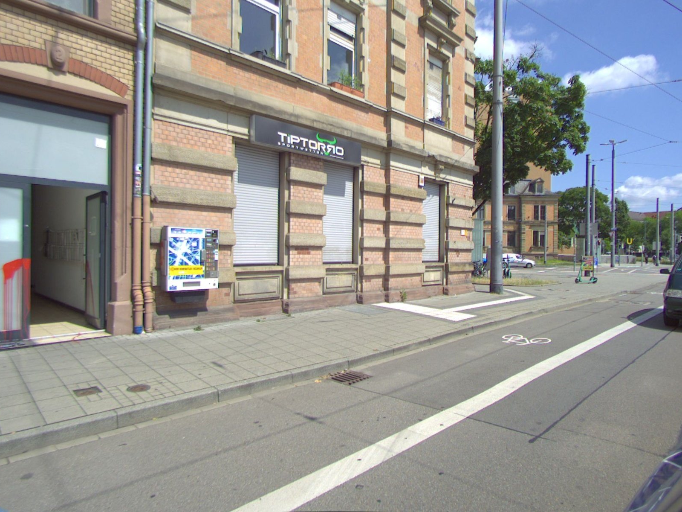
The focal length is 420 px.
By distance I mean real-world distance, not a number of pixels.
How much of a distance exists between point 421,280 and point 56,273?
9.30m

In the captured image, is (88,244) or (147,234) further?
(88,244)

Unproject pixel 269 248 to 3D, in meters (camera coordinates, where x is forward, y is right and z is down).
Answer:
(8.91, -1.50, -0.15)

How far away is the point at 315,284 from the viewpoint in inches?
372

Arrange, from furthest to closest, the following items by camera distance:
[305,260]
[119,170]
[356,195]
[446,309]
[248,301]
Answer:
[356,195]
[446,309]
[305,260]
[248,301]
[119,170]

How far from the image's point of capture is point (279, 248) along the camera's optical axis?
357 inches

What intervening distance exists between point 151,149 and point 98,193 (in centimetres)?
113

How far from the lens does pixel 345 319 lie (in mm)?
8359

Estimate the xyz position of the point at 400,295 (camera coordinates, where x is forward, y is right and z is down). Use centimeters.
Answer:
(1118, 156, 100)

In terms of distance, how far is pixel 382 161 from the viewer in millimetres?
11016

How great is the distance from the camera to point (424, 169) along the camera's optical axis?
12.1 metres

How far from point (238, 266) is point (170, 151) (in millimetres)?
2421

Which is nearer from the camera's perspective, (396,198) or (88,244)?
(88,244)

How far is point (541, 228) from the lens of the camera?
2785 inches

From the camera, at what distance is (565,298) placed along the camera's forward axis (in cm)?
1305

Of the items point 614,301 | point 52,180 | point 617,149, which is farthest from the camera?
point 617,149

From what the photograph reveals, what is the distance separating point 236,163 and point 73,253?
152 inches

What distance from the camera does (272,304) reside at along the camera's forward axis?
8.76 metres

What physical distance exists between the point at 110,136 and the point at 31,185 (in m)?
1.35

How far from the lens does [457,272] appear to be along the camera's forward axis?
13423 mm

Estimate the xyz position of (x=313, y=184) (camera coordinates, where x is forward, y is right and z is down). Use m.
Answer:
(9.36, -0.61, -1.54)

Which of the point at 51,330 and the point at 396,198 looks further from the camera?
the point at 396,198

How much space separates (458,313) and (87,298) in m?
7.42
